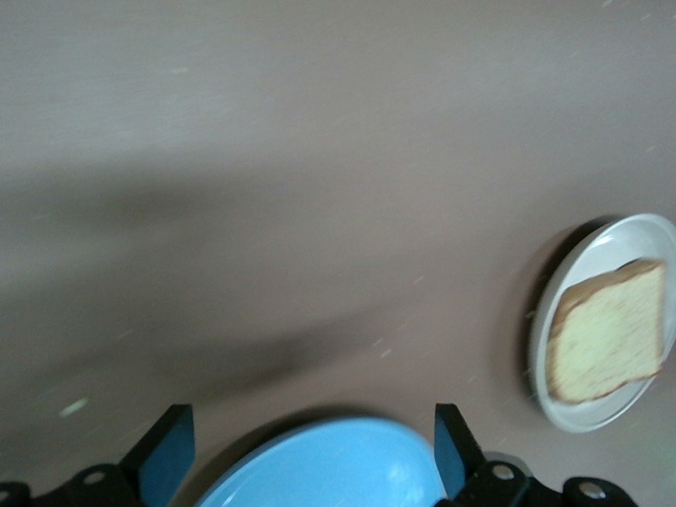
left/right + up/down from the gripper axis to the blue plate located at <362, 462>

right by 2.5 cm, then down by 9.2 cm

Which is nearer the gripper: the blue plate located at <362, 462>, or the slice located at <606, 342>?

the blue plate

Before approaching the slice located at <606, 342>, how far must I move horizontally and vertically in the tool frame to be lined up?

right by 24.5 cm, then down by 3.0 cm

